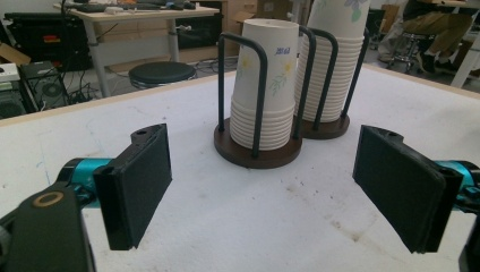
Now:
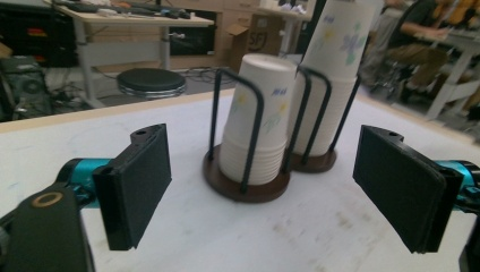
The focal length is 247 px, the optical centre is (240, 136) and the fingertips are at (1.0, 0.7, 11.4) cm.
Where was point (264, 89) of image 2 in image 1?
[267, 48]
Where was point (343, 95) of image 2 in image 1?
[351, 55]
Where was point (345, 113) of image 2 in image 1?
[356, 75]
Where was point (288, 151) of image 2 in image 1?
[297, 118]
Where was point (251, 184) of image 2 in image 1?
[263, 149]
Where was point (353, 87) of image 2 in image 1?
[362, 46]
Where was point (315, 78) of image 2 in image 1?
[320, 39]
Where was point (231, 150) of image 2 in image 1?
[239, 116]
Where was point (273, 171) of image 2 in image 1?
[284, 136]
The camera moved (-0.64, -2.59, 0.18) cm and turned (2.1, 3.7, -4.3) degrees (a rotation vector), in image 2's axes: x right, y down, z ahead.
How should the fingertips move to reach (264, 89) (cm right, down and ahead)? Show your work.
In image 1: (267, 48)
Lens distortion: small
With the camera's turn undone = (267, 48) rotated by (-2.1, -3.7, 4.3) degrees = (257, 60)
Shift in y = 60 - 89 = -29 px
Pixels from centre = 60 - 136 = -76 px
Depth = (focal length * move down - pixels from centre * move ahead) / shift = (247 * (-2.59) - (-76) * 0.18) / (-29) = (-639.73 - (-13.68)) / (-29) = -626.05 / (-29) = 21.6 cm
Right of the camera = (x - centre x) * depth / focal length = (264 - 240) * 21.6 / 247 = 2.1 cm
Down from the camera = (y - centre y) * depth / focal length = (89 - 136) * 21.6 / 247 = -4.1 cm
From the fingertips = (right, down, depth) - fingertips = (2.1, -4.1, 21.6) - (1.0, 0.7, 11.4) = (1.1, -4.8, 10.2) cm
Would the fingertips close on that exact spot? no
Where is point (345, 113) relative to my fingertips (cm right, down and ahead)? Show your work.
In image 1: (356, 75)
Lens distortion: small
With the camera's turn undone = (356, 75) rotated by (-2.1, -3.7, 4.3) degrees = (340, 94)
Shift in y = 94 - 113 = -19 px
Pixels from centre = 94 - 136 = -42 px
Depth = (focal length * move down - pixels from centre * move ahead) / shift = (247 * (-2.59) - (-42) * 0.18) / (-19) = (-639.73 - (-7.56)) / (-19) = -632.17 / (-19) = 33.3 cm
Right of the camera: about 14.4 cm
Down from the camera: about -3.0 cm
From the fingertips = (right, down, depth) - fingertips = (14.4, -3.0, 33.3) - (1.0, 0.7, 11.4) = (13.4, -3.7, 21.9) cm
Would the fingertips close on that exact spot? no
